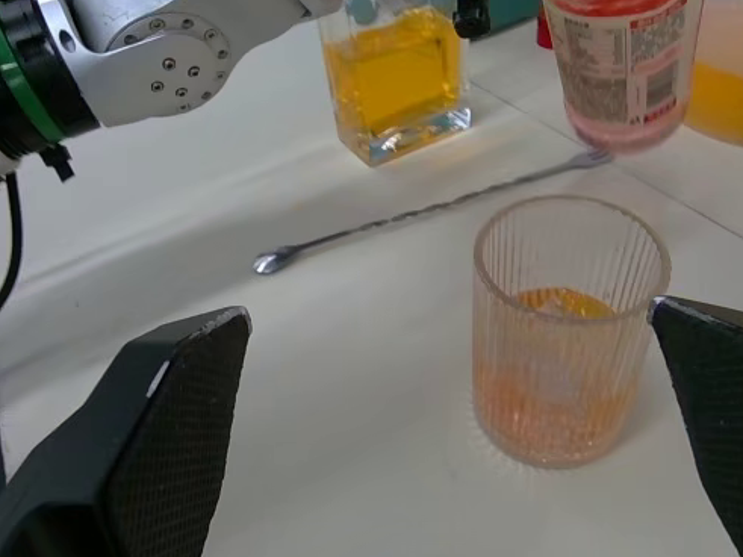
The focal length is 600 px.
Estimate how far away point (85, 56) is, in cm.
23.5
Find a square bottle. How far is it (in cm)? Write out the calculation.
Pixel: (395, 80)
Endpoints: (330, 87), (461, 62)
Apparent span = √((461 - 330)² + (87 - 62)²) = 133 px
True span ≈ 9.2 cm
Depth = focal length · true span / apparent span = 600 · 9.2 / 133 = 41.5 cm
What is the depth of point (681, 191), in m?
0.377
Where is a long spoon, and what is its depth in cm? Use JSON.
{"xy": [273, 262], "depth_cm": 35.2}
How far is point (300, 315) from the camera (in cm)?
32.3
